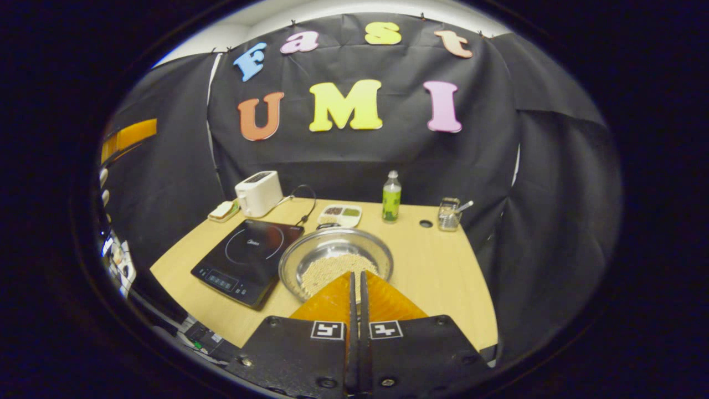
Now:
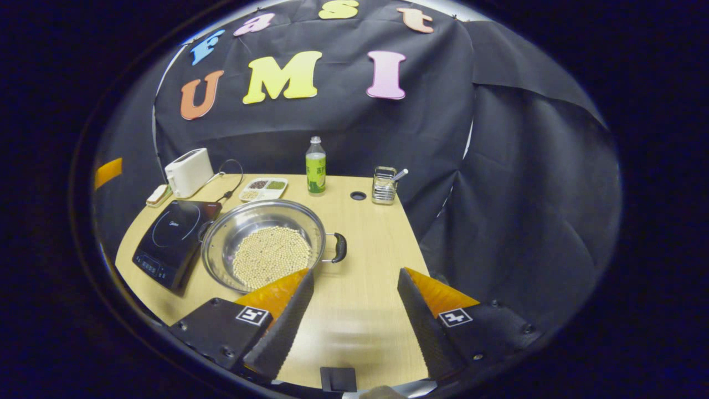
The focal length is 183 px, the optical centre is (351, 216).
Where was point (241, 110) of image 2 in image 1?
[308, 137]
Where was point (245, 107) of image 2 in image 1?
[312, 134]
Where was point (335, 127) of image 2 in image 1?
[401, 159]
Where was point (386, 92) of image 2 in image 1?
[445, 125]
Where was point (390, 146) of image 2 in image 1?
[450, 176]
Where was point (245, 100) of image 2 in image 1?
[311, 127]
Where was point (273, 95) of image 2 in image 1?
[340, 125]
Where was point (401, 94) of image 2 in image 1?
[458, 127]
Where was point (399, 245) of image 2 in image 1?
[461, 268]
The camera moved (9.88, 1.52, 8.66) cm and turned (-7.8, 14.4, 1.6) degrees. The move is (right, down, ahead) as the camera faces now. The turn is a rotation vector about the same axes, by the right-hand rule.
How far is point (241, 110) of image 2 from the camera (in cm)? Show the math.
In image 1: (308, 137)
Lens distortion: too large to triangulate
Depth ~ 62.5 cm
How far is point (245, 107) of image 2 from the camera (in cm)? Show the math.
In image 1: (312, 134)
Lens distortion: too large to triangulate
Depth ~ 62.1 cm
